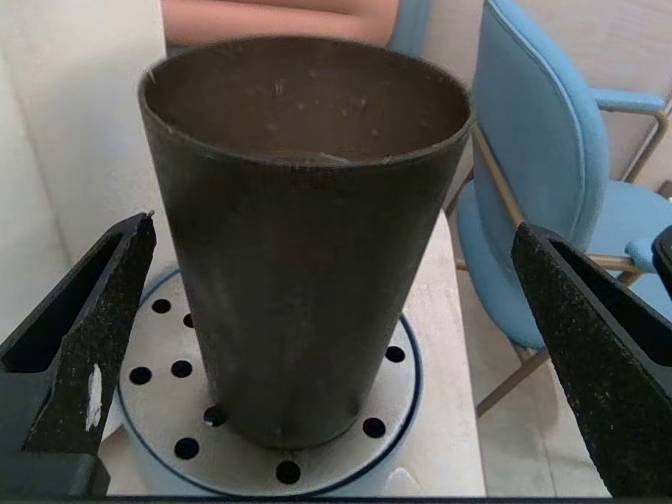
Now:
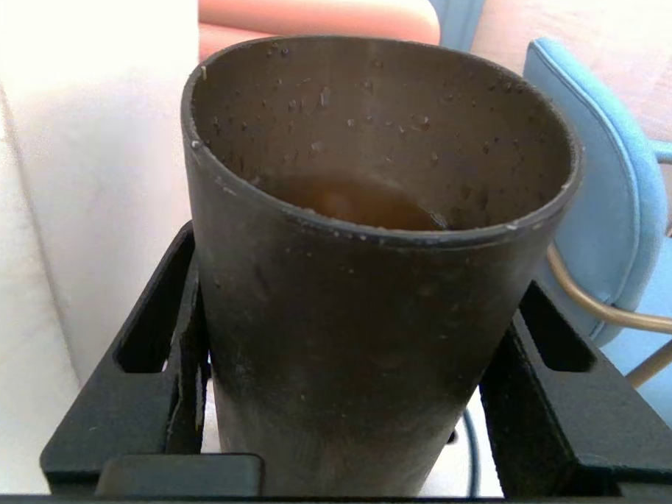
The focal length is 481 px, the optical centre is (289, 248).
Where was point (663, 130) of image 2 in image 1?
[615, 79]
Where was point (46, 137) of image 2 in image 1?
[53, 127]
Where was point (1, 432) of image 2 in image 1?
hidden
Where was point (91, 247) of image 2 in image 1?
[93, 214]
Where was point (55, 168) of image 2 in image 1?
[61, 151]
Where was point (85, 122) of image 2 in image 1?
[82, 112]
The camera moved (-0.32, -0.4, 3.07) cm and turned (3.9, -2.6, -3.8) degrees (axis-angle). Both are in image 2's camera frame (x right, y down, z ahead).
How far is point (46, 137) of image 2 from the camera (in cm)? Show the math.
In image 1: (53, 127)
Lens distortion: small
Corrected for the turn = (53, 127) rotated by (-3.9, 2.6, 3.8) degrees = (90, 149)
Shift in x = 90 − 46 = 44 px
Pixels from centre = 90 − 289 = -199 px
Depth = (focal length × move right − pixels from centre × move ahead) ÷ shift = (481 × (-0.32) − (-199) × 3.07) ÷ 44 = (-153.92 − (-610.93)) ÷ 44 = 457.01 ÷ 44 = 10.4 cm
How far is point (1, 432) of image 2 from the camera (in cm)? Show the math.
In image 1: hidden, so can't triangulate
Estimated depth ≈ 13.1 cm
